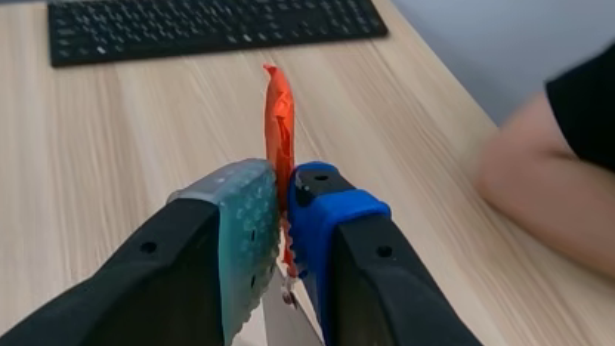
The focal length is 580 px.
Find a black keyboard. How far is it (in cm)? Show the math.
Position in the image: (175, 25)
Opposite edges: (50, 35), (372, 6)
Size in pixels = √((372 − 50)² + (35 − 6)²) = 323 px
True size ≈ 41.1 cm
Depth = focal length × true size / size in pixels = 580 × 41.1 / 323 = 73.8 cm
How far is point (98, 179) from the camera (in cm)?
54.4
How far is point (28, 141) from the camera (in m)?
0.56
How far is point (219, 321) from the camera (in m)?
0.11
